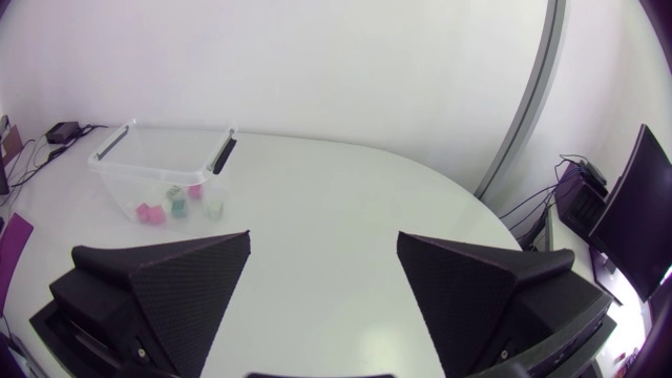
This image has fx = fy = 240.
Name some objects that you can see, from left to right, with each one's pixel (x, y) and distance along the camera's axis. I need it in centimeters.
pink cube: [142, 211], 38.0 cm
pink cube: [156, 214], 38.4 cm
clear plastic container: [175, 179], 29.3 cm
green cube: [179, 209], 37.0 cm
pink cube: [195, 192], 33.9 cm

